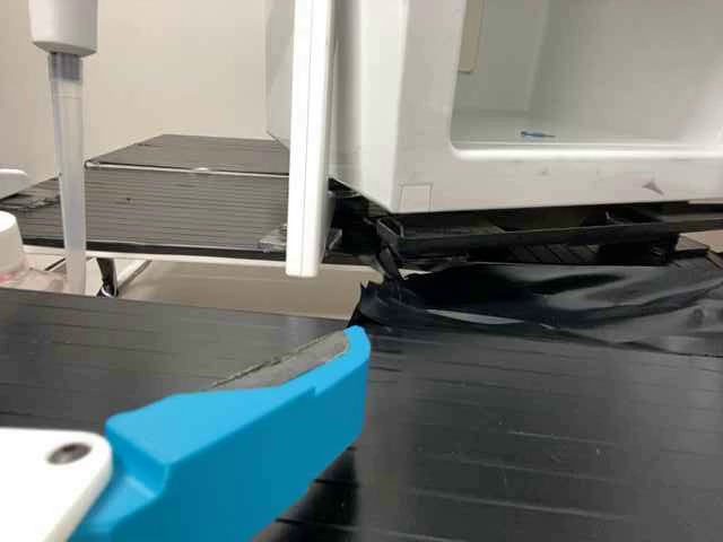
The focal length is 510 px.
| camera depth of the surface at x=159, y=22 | 40 inches |
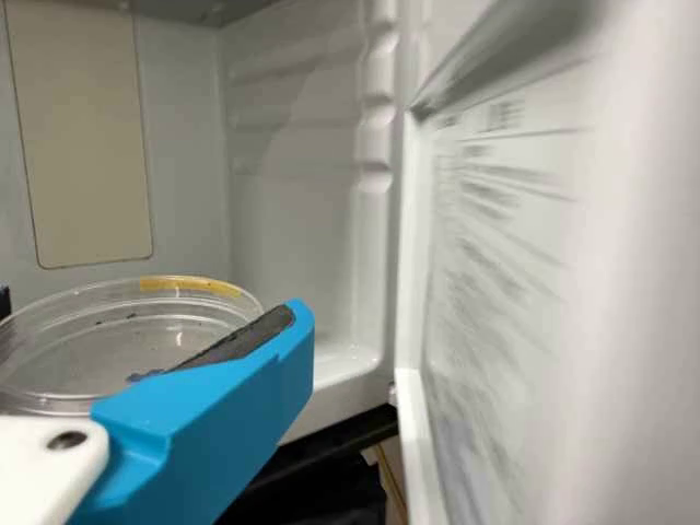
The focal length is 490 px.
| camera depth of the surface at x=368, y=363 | 14 inches |
